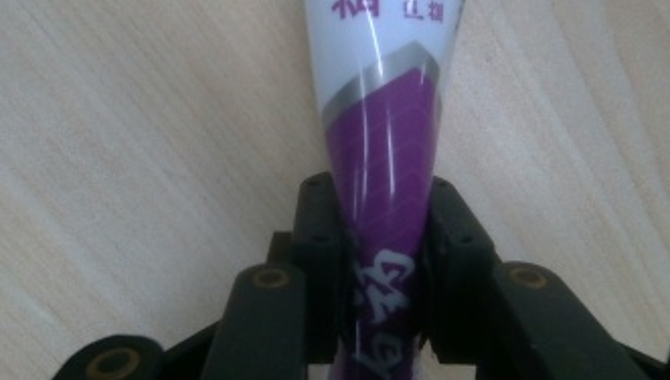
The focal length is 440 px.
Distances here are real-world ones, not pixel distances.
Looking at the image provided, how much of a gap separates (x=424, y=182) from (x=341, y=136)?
17 mm

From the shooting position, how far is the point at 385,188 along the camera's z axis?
75 millimetres

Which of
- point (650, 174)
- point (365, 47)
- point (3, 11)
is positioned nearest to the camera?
point (365, 47)

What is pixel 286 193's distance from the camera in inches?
4.46

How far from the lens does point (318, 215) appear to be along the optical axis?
79 millimetres

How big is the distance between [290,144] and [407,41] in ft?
0.156

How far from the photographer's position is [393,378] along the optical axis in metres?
0.079

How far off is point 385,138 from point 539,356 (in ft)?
0.126

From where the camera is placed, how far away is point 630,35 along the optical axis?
0.354 ft

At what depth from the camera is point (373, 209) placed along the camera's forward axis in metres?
0.076

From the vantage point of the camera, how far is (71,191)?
10.9 centimetres

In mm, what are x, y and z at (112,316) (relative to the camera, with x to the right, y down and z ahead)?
(-60, 34, 119)

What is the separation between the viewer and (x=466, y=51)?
0.106 m

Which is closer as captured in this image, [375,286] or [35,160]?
[375,286]

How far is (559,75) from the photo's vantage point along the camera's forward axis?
110 mm

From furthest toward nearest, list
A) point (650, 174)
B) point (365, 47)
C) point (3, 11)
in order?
point (650, 174) > point (3, 11) > point (365, 47)

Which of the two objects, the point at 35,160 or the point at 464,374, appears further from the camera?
the point at 464,374

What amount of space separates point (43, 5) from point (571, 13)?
124 mm

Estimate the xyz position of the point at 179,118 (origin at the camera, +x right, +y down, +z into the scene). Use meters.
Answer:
(-0.038, -0.017, 0.106)

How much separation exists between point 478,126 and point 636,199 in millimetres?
51

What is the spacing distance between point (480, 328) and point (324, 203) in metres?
0.035

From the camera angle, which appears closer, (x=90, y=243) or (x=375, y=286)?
(x=375, y=286)

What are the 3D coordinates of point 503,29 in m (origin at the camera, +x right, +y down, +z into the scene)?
(0.041, -0.039, 0.106)
